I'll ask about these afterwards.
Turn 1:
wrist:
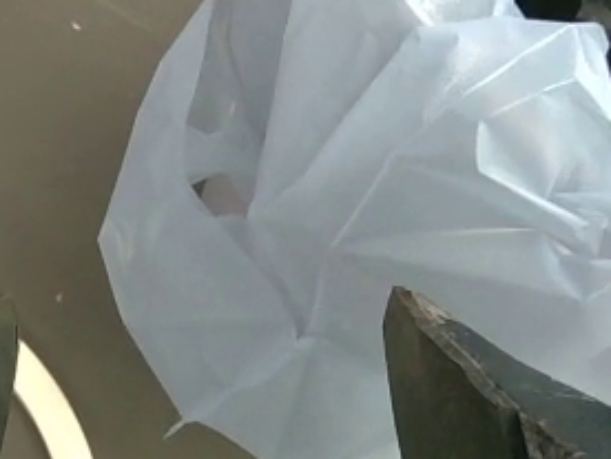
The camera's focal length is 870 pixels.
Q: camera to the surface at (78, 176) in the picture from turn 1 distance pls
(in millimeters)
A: 430
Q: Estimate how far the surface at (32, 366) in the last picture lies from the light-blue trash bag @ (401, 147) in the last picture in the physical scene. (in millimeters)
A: 236
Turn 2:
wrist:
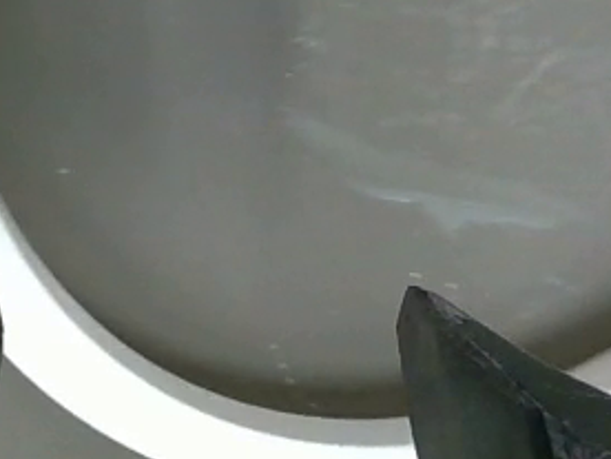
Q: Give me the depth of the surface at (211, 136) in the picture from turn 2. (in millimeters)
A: 196
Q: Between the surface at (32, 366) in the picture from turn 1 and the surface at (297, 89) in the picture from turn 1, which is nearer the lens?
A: surface at (297, 89) in the picture from turn 1
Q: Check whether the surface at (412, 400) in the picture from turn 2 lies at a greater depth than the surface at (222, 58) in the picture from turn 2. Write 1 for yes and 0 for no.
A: 0
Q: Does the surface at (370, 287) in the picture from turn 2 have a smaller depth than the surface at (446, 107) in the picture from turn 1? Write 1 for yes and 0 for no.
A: 0
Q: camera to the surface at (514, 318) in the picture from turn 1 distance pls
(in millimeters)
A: 182
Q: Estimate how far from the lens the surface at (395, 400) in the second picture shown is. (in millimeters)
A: 256
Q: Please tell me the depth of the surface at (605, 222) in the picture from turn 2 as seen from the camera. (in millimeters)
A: 242
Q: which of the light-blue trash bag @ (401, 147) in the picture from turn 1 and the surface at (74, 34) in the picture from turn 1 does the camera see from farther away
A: surface at (74, 34) in the picture from turn 1
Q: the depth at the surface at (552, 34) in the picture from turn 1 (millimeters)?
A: 167
